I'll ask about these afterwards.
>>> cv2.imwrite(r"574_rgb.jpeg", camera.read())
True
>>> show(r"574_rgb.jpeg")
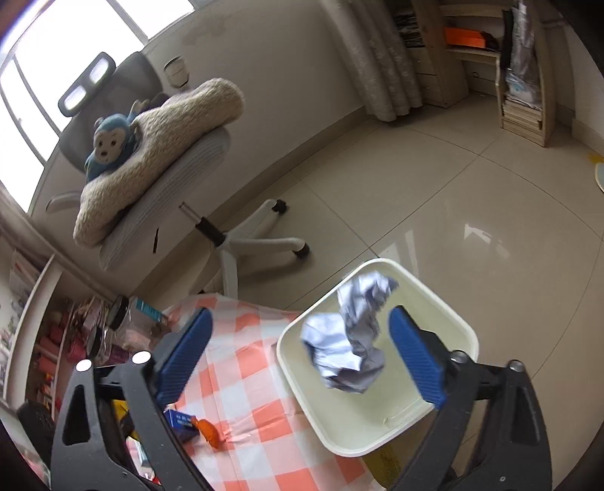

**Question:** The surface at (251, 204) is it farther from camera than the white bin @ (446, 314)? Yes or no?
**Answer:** Yes

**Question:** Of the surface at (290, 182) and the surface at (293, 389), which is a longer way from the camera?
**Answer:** The surface at (290, 182)

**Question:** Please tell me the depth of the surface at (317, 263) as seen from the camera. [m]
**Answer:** 0.757m

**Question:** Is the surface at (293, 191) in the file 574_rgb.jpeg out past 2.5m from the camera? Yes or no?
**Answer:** No

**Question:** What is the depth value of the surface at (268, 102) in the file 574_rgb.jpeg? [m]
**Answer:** 1.008m

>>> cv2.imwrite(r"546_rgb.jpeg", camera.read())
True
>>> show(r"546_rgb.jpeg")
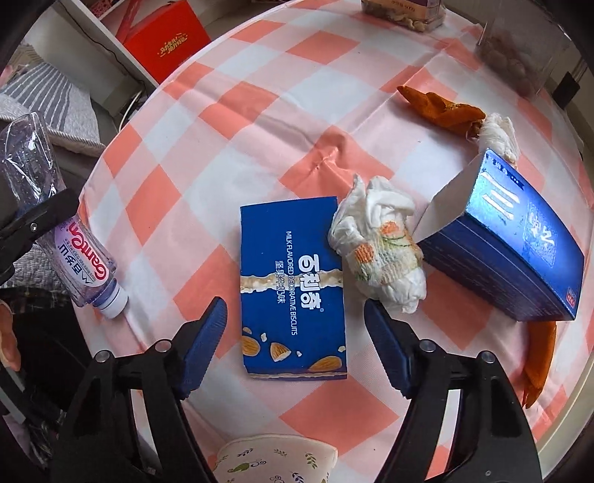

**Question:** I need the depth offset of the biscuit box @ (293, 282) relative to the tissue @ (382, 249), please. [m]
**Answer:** 0.023m

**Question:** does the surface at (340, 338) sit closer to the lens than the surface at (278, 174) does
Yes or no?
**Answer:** Yes

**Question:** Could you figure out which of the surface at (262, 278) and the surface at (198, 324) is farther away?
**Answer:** The surface at (262, 278)

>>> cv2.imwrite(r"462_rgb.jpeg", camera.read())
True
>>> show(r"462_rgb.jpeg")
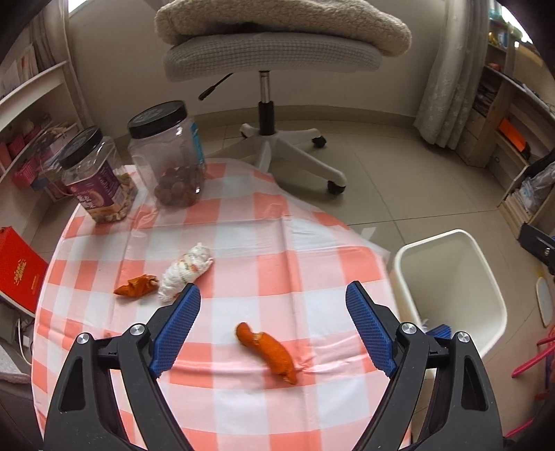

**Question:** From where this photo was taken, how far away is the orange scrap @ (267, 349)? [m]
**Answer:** 0.188m

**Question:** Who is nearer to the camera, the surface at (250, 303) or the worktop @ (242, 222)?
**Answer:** The surface at (250, 303)

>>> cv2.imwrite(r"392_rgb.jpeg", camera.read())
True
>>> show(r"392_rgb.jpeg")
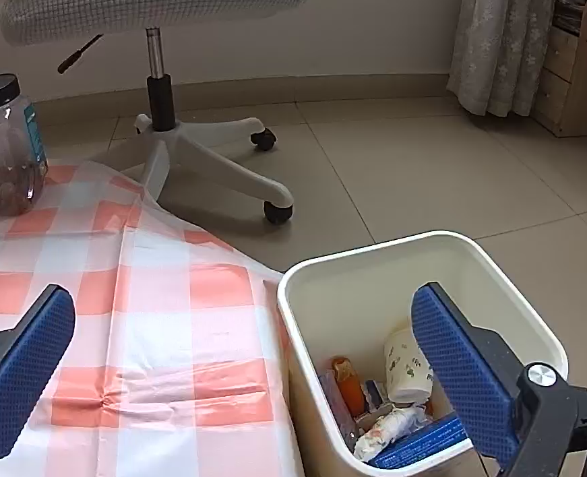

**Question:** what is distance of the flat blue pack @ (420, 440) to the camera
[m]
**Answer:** 0.403m

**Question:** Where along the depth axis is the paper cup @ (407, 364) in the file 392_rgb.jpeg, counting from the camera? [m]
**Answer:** 0.466m

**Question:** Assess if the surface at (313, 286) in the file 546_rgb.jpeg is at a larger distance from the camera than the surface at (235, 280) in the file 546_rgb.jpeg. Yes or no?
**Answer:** No

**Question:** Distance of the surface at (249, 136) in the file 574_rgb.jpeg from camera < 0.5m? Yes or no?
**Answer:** No

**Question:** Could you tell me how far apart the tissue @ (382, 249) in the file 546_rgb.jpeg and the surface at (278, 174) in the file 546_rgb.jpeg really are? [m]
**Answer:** 0.088m

